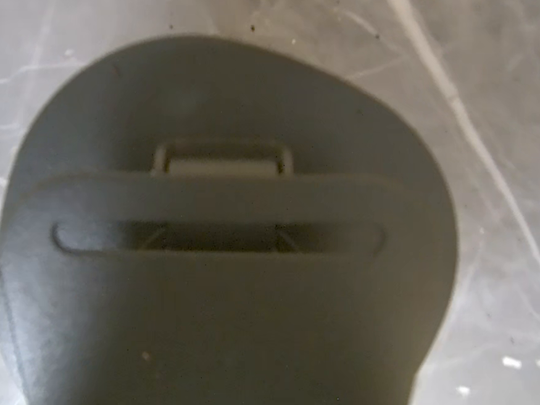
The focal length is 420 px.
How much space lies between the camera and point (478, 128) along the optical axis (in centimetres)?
13.1

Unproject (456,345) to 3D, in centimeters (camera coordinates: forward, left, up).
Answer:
(14.5, -6.1, -4.5)

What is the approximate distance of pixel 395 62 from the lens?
0.125 metres

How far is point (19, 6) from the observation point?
4.30 inches

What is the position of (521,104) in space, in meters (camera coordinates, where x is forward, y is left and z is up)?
(0.131, -0.067, 0.023)

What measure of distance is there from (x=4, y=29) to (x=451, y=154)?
0.127m

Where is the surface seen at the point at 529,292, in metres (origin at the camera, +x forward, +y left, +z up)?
(0.144, -0.081, -0.028)

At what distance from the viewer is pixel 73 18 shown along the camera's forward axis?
0.366 feet

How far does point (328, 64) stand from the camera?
0.122 meters

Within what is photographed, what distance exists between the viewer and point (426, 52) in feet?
0.411

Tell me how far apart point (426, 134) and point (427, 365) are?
71 mm

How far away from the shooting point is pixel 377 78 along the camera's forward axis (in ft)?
0.409

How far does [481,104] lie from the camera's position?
130 millimetres

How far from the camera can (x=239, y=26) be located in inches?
4.63
